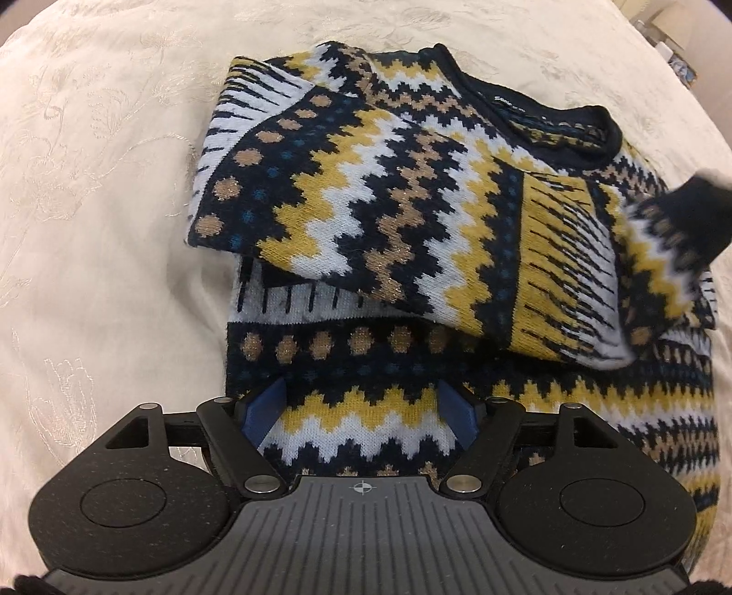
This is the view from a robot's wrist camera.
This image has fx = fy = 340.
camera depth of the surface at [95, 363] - 0.115 meters.
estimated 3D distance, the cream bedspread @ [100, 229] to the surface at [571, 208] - 0.259 meters.
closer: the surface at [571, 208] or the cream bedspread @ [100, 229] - The cream bedspread @ [100, 229].
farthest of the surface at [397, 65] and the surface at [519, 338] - The surface at [397, 65].
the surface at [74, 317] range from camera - 0.118 meters.
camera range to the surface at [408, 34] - 0.225 meters.
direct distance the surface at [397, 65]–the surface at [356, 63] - 0.033 meters.
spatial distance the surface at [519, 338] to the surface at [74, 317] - 0.203 meters.
